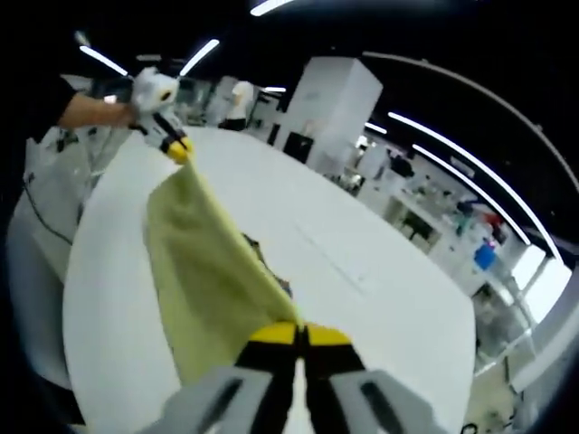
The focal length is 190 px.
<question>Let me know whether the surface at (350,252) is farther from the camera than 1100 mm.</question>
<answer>No.</answer>
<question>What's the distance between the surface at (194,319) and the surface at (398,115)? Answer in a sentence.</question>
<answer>Going straight from the surface at (194,319) to the surface at (398,115) covers 5507 mm.</answer>
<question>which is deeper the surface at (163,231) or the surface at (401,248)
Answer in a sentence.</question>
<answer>Comparing how far the surface at (163,231) and the surface at (401,248) are from the camera, the farther is the surface at (401,248).</answer>
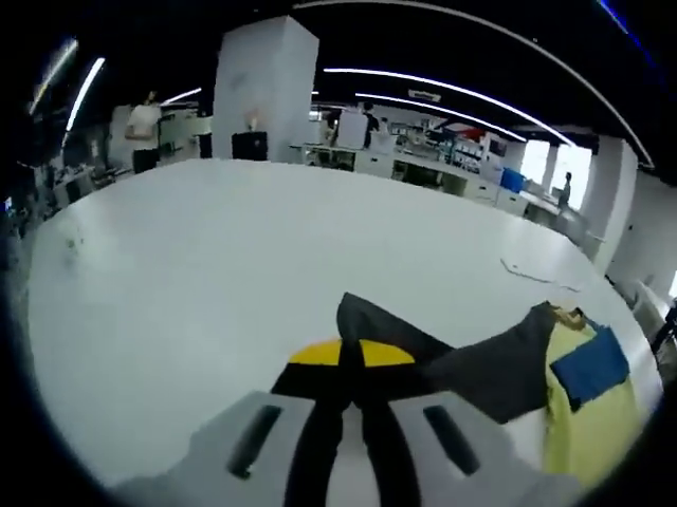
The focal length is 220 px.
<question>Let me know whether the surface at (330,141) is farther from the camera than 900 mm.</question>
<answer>Yes.</answer>
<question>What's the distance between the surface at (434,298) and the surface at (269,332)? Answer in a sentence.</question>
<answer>Going straight from the surface at (434,298) to the surface at (269,332) covers 213 mm.</answer>
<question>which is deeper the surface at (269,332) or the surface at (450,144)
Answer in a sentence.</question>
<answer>Comparing how far the surface at (269,332) and the surface at (450,144) are from the camera, the farther is the surface at (450,144).</answer>
